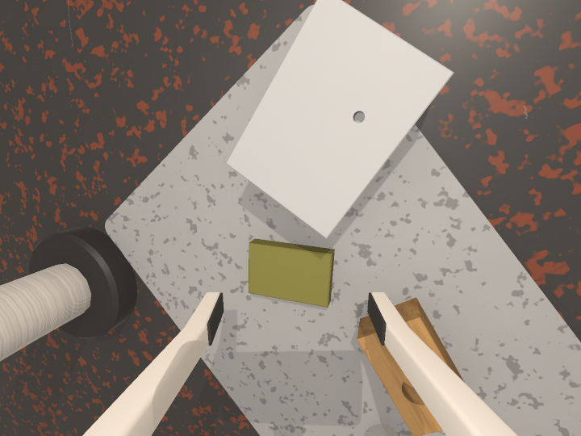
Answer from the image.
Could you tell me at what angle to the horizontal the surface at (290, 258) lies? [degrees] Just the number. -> 0
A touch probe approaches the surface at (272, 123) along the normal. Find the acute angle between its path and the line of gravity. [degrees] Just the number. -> 0
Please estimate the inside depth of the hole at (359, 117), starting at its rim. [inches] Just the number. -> 0.2
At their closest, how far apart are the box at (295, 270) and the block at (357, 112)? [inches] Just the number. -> 0.8
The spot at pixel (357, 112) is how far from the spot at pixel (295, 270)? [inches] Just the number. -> 4.0
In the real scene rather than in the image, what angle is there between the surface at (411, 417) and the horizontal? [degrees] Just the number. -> 0
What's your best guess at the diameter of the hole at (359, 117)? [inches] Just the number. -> 0.2
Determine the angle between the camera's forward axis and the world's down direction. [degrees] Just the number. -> 21
